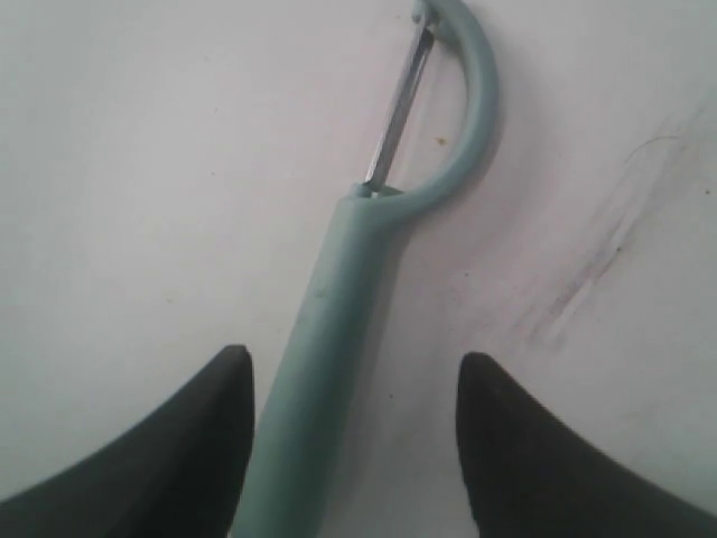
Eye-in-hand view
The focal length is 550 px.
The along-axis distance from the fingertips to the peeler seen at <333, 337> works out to 3 centimeters.
